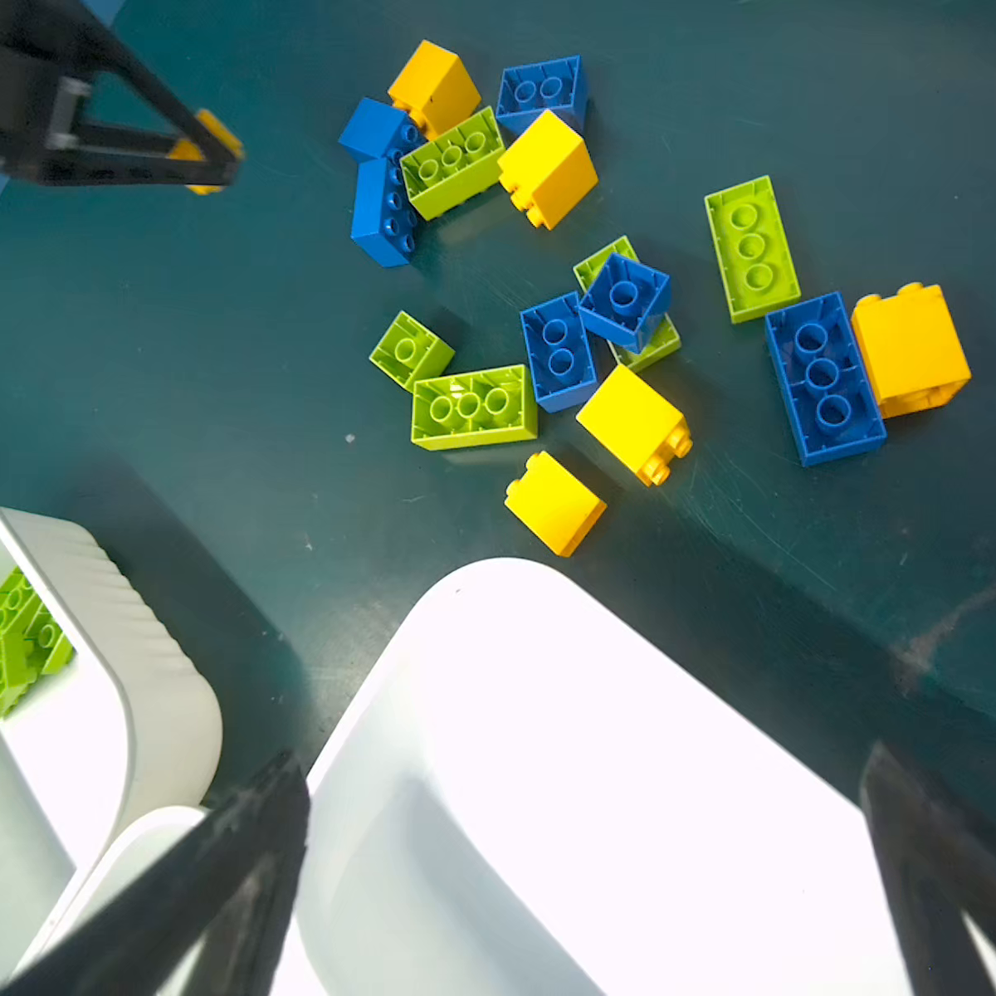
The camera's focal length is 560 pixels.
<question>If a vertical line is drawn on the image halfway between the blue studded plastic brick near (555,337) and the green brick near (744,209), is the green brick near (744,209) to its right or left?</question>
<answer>right</answer>
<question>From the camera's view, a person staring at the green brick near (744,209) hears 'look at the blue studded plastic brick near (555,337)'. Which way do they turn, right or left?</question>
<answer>left</answer>
